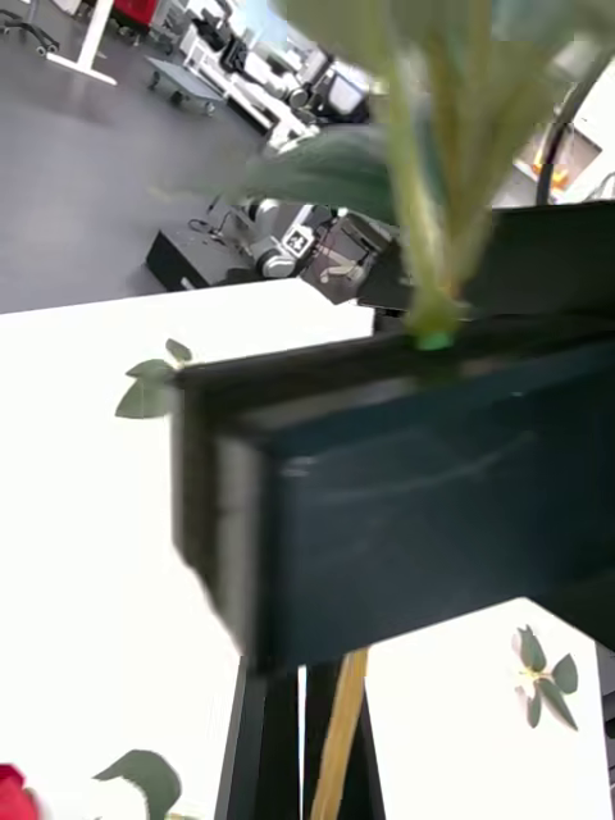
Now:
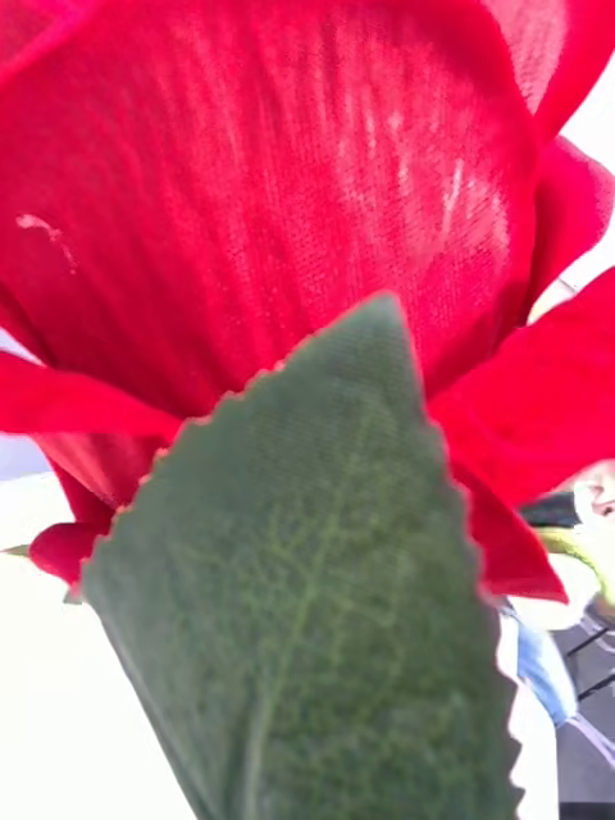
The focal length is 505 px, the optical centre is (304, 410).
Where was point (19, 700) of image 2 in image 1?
[105, 488]
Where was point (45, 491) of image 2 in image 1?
[89, 318]
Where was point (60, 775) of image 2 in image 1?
[156, 547]
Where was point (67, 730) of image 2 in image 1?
[154, 514]
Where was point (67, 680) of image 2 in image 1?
[145, 476]
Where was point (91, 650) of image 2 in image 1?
[162, 453]
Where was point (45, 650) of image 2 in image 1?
[120, 450]
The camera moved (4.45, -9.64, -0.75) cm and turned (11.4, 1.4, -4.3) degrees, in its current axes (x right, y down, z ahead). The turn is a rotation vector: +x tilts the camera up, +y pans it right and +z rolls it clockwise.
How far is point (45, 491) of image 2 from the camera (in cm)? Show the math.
Same point in image 1: (89, 318)
Lens distortion: small
With the camera's turn undone = (89, 318) rotated by (-11.4, -1.4, 4.3) degrees = (82, 403)
Parallax in y = 403 - 491 = -88 px
Pixels from centre = 403 - 410 = -7 px
Depth = (focal length * move down - pixels from centre * move ahead) / parallax = (505 * (-9.64) - (-7) * (-0.75)) / (-88) = (-4868.2 - 5.25) / (-88) = -4873.45 / (-88) = 55.4 cm
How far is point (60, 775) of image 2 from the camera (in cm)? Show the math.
Same point in image 1: (156, 547)
Lens distortion: too large to triangulate
Estimated depth: about 36.3 cm
